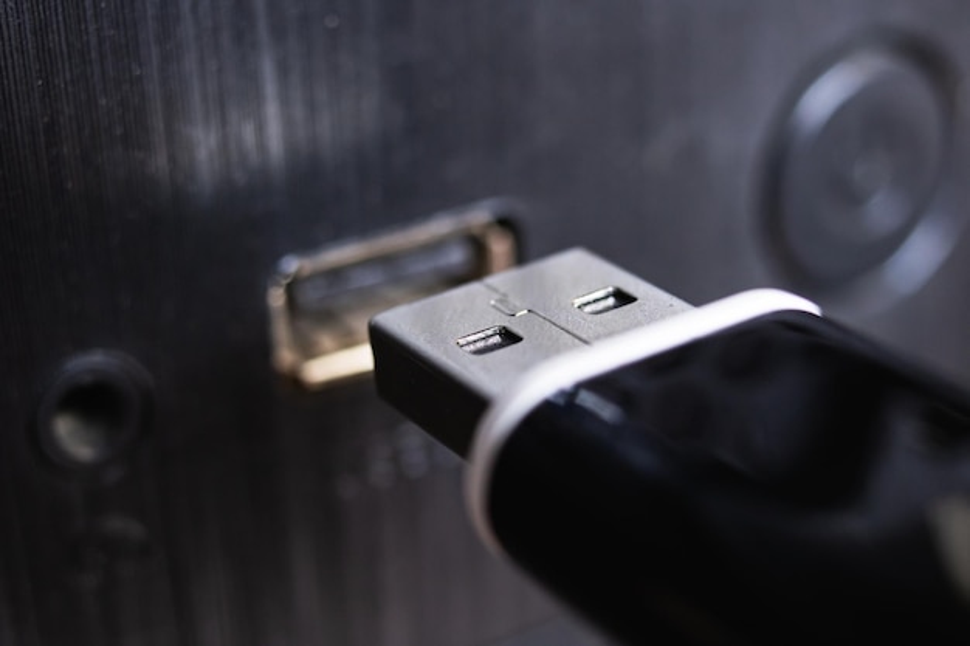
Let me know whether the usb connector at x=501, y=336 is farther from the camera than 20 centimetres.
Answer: no
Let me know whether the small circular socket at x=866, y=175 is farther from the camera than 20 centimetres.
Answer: no
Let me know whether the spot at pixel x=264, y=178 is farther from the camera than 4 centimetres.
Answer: yes
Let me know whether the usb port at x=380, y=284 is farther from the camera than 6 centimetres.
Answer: yes
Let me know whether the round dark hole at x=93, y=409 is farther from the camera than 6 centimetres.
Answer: yes
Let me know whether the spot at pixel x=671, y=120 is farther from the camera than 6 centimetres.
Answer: yes
